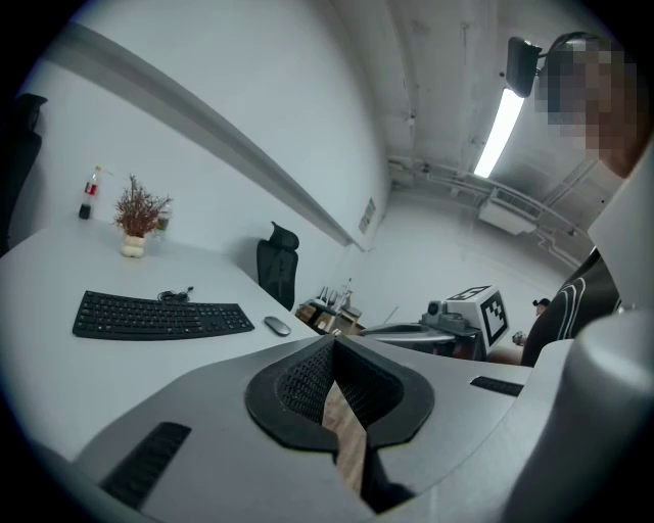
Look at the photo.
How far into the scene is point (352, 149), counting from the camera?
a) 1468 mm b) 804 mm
a) 1468 mm

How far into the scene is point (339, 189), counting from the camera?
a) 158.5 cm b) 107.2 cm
a) 158.5 cm

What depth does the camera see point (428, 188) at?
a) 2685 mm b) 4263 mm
a) 2685 mm

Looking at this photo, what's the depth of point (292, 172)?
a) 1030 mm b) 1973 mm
a) 1030 mm

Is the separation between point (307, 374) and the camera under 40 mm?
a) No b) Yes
a) No

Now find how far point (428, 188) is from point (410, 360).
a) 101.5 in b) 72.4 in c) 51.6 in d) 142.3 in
d) 142.3 in

